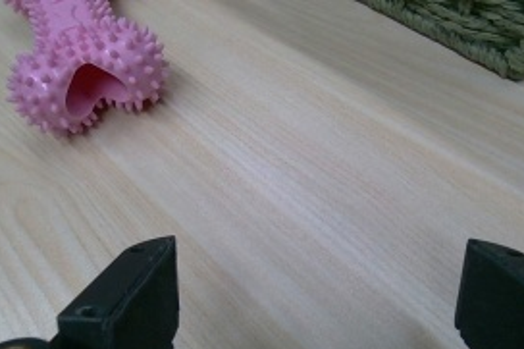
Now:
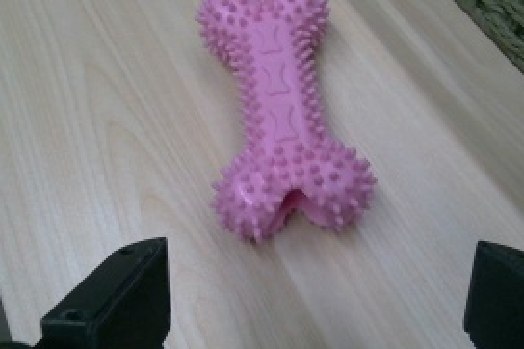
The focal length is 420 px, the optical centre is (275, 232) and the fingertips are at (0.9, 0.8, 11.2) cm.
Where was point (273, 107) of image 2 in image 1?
[57, 9]
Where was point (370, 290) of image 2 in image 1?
[188, 148]
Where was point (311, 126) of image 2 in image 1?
[94, 15]
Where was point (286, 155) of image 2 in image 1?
[70, 37]
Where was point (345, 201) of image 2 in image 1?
[140, 69]
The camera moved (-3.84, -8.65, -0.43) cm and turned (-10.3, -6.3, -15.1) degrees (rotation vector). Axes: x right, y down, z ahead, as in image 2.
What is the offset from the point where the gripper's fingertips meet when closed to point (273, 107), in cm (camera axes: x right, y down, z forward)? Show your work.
Match in image 1: (57, 9)
Lens distortion: small
With the camera's turn undone = (57, 9) rotated by (10.3, 6.3, 15.1) degrees = (168, -136)
Disparity in y = -136 − 107 = -243 px
Pixels from centre = -136 − 232 = -368 px
Depth = (focal length × move down − pixels from centre × move ahead) ÷ disparity = (420 × (-8.65) − (-368) × (-0.43)) ÷ (-243) = (-3633 − 158.24) ÷ (-243) = -3791.24 ÷ (-243) = 15.6 cm
Right of the camera = (x − centre x) × depth ÷ focal length = (273 − 275) × 15.6 ÷ 420 = -0.1 cm
Down from the camera = (y − centre y) × depth ÷ focal length = (107 − 232) × 15.6 ÷ 420 = -4.6 cm
Offset = (right, down, depth) − fingertips = (-0.1, -4.6, 15.6) − (0.9, 0.8, 11.2) = (-1.0, -5.4, 4.4) cm
Is that point where the fingertips would close? no
